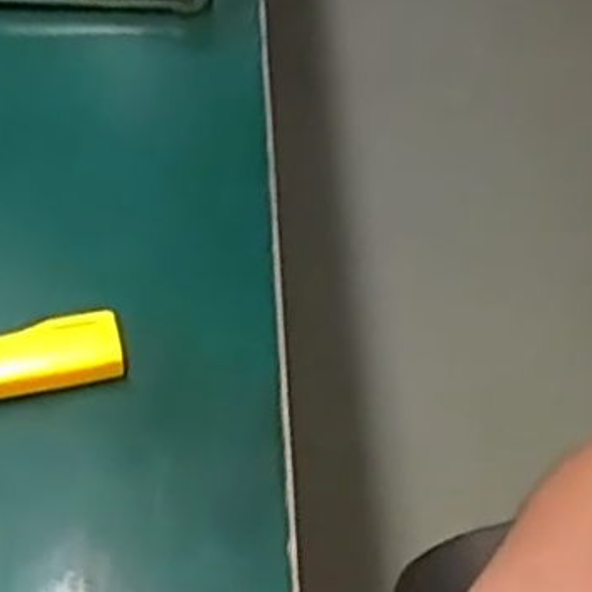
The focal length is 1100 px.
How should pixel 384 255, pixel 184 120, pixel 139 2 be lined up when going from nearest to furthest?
1. pixel 139 2
2. pixel 184 120
3. pixel 384 255

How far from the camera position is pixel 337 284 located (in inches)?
71.11

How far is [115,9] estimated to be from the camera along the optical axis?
458 mm

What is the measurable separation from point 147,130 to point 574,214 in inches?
56.96

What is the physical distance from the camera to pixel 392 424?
1914 mm

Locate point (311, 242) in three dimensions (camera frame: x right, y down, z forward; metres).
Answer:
(0.024, -0.085, 1.760)

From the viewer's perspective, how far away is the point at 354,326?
6.042ft

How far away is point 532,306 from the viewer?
6.410ft

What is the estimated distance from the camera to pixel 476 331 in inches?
76.32

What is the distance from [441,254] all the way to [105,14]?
1452 mm

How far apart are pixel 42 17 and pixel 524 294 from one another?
1567 mm

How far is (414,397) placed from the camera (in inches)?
75.42

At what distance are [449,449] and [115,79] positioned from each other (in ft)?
5.153

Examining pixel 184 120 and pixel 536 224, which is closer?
pixel 184 120

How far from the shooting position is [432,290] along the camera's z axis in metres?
1.896

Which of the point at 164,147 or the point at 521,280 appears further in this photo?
the point at 521,280

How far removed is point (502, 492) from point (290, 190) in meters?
0.684

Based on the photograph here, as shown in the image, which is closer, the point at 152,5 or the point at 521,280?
the point at 152,5

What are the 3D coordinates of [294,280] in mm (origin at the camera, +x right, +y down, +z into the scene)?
(-3, -24, 1753)

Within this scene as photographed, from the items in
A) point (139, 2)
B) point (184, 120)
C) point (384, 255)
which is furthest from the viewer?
point (384, 255)

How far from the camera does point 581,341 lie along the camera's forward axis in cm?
193.5

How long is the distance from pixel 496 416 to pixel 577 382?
0.154 meters

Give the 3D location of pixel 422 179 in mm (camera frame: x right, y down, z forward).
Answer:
(210, -194, 1836)
